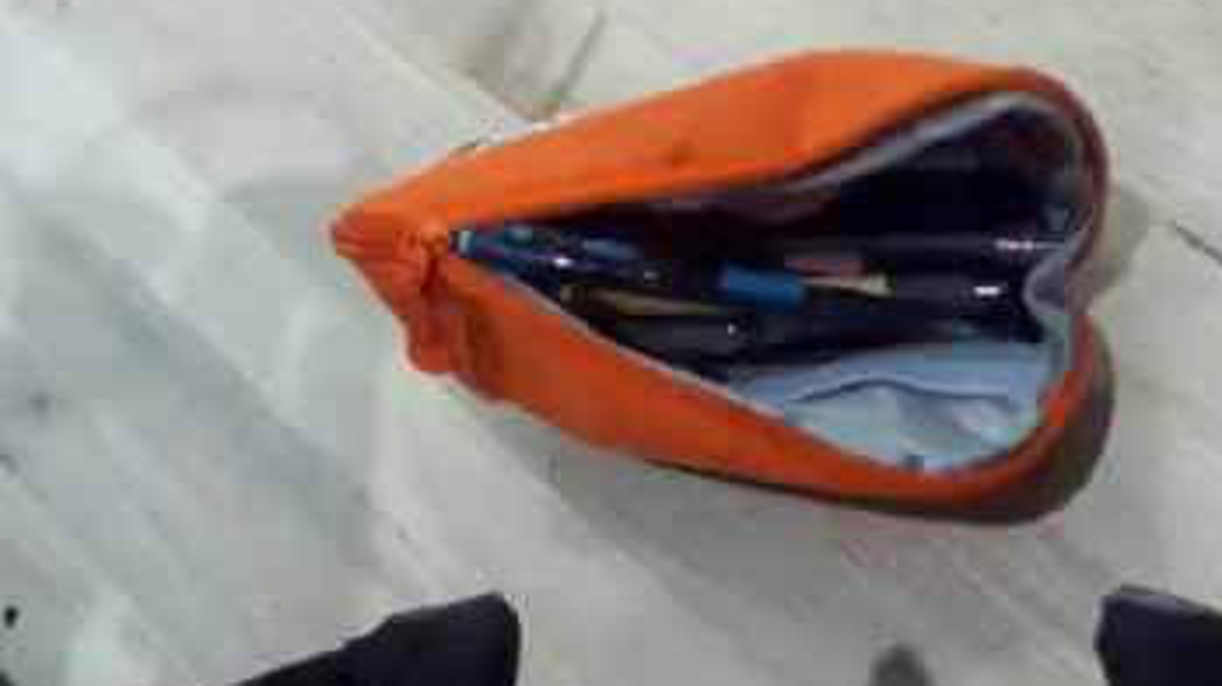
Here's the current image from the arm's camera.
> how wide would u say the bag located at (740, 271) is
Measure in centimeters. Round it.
11 centimeters
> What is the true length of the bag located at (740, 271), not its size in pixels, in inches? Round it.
8 inches
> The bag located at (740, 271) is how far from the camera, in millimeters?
359 millimeters
